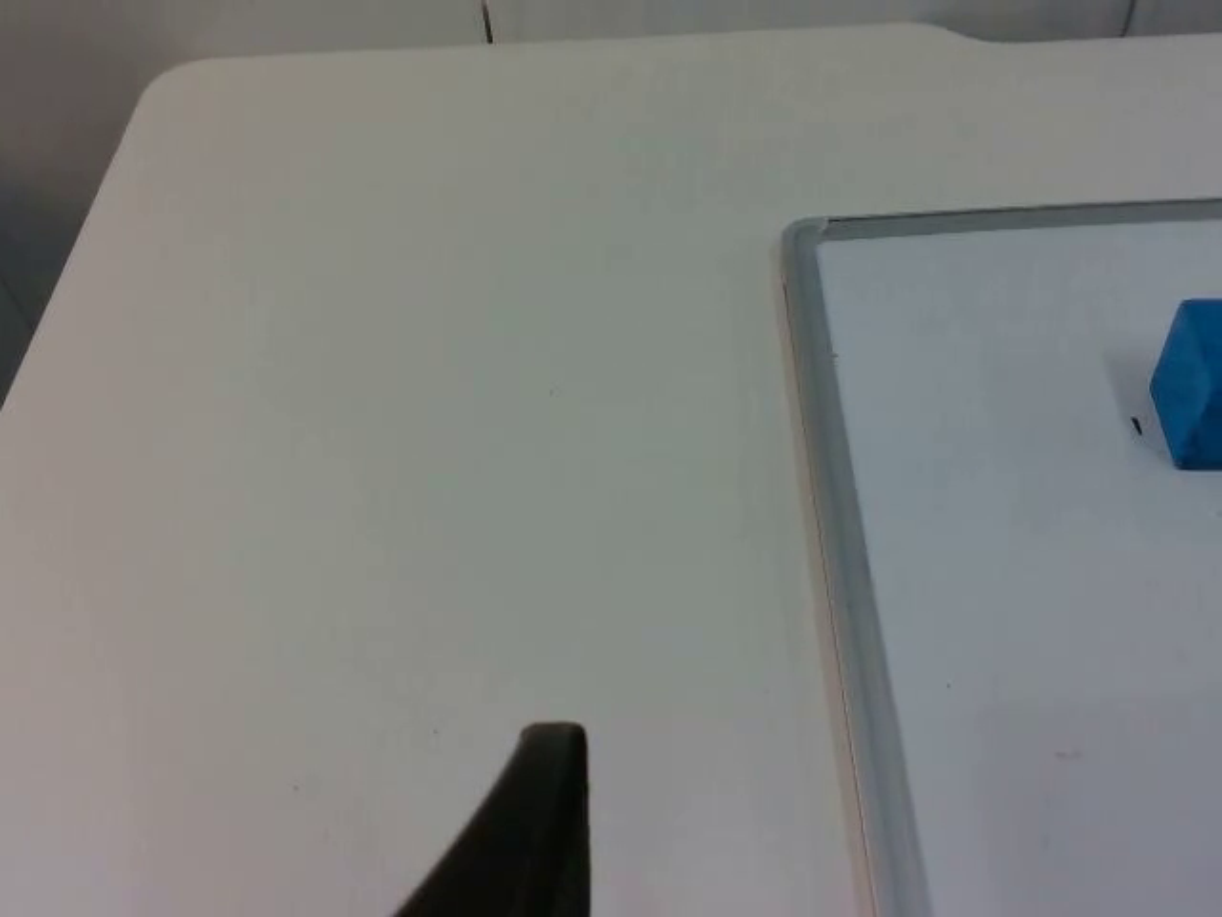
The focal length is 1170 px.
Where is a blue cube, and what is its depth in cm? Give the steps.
Location: (1186, 386)
Opposite edges: (1185, 302), (1185, 469)
Apparent size = 469 - 302 = 167 px
Real size ~ 6.6 cm
Distance = focal length * real size / apparent size = 1170 * 6.6 / 167 = 46.2 cm
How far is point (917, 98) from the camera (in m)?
0.67
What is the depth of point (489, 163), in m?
0.65
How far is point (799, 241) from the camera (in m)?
0.59
